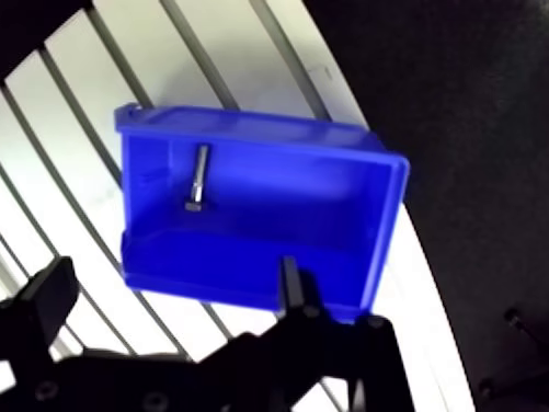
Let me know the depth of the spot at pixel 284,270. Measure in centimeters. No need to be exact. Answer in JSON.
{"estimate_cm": 15}
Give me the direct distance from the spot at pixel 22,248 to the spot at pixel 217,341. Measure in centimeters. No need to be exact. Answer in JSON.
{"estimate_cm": 20}
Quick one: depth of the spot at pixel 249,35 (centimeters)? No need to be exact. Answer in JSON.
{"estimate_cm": 25}
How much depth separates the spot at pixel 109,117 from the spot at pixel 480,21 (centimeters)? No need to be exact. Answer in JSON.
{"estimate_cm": 76}
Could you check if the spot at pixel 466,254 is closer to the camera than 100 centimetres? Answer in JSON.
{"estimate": false}
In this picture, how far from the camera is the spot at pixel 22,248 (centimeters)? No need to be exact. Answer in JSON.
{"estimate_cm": 33}
